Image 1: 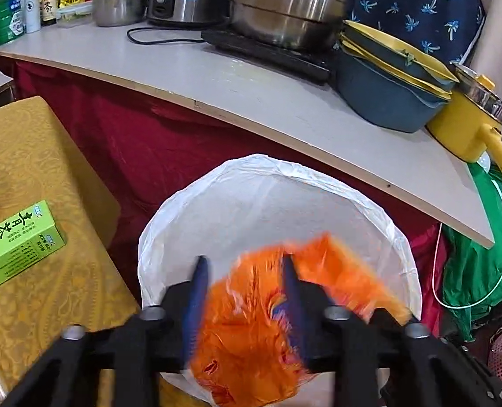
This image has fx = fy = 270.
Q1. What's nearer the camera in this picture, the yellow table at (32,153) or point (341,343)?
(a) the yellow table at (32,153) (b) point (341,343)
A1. (b) point (341,343)

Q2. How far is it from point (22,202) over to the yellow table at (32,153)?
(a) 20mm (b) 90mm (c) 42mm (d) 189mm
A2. (b) 90mm

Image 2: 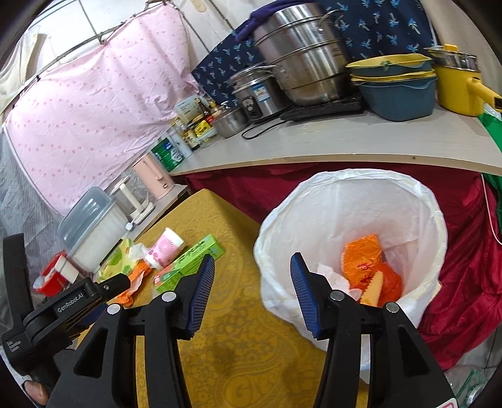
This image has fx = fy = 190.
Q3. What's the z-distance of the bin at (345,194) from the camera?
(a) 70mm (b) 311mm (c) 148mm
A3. (b) 311mm

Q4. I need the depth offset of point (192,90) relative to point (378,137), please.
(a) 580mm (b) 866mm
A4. (b) 866mm

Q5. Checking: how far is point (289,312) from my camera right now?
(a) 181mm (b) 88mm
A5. (a) 181mm

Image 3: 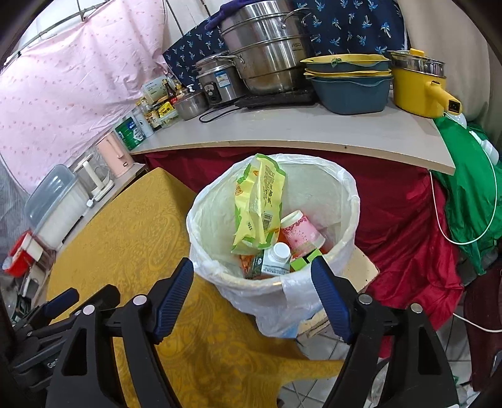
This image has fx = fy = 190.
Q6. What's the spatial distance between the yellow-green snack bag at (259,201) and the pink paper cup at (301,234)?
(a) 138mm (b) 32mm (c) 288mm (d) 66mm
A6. (a) 138mm

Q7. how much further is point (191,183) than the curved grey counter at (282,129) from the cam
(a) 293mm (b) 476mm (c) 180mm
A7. (b) 476mm

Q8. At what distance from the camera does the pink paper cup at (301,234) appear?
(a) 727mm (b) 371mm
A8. (b) 371mm

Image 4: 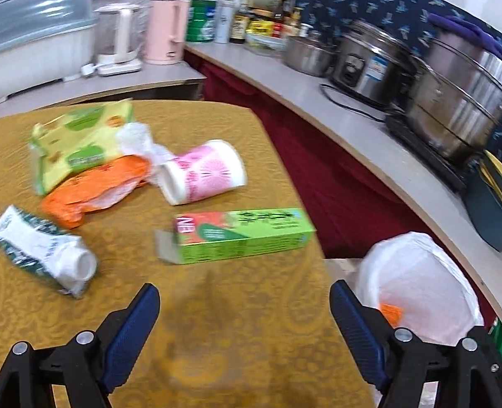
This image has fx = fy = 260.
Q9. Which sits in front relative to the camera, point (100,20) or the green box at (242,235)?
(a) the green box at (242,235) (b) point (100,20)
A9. (a) the green box at (242,235)

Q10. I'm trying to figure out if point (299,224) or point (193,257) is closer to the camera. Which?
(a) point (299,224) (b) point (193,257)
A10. (b) point (193,257)

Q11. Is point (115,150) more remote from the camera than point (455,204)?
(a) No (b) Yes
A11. (a) No

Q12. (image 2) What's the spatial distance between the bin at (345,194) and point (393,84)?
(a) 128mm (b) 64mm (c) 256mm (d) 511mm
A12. (c) 256mm

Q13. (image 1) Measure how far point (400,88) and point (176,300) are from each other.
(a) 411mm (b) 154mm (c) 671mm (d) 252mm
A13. (a) 411mm

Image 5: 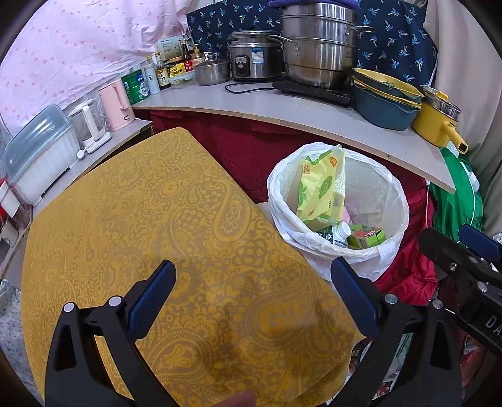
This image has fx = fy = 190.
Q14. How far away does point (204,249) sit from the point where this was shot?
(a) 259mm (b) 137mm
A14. (a) 259mm

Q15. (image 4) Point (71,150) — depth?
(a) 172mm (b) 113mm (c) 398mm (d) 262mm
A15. (d) 262mm

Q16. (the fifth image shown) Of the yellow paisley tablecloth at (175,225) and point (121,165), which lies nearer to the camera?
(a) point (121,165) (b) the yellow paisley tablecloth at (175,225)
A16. (b) the yellow paisley tablecloth at (175,225)

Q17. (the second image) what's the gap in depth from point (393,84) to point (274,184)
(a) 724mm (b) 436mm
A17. (b) 436mm

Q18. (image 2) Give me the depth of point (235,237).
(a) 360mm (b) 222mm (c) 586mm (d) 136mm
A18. (a) 360mm

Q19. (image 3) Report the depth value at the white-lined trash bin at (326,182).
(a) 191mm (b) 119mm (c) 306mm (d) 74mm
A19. (c) 306mm

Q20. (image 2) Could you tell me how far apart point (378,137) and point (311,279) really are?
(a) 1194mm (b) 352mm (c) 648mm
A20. (b) 352mm

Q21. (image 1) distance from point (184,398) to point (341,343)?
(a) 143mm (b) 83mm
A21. (a) 143mm

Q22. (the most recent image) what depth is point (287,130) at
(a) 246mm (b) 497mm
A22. (b) 497mm

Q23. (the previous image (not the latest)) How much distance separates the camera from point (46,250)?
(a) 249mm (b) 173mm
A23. (b) 173mm

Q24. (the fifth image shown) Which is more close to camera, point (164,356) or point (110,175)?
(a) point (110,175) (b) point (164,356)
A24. (b) point (164,356)

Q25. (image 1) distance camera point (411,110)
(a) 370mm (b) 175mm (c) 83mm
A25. (a) 370mm

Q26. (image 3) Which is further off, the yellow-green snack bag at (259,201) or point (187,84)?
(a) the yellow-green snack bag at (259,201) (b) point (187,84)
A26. (b) point (187,84)

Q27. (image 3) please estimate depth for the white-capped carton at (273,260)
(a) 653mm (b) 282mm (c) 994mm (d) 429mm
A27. (b) 282mm

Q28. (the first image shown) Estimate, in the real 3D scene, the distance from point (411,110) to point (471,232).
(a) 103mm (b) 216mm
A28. (b) 216mm

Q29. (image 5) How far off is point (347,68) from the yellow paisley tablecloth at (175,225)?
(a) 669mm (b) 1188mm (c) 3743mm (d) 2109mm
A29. (a) 669mm

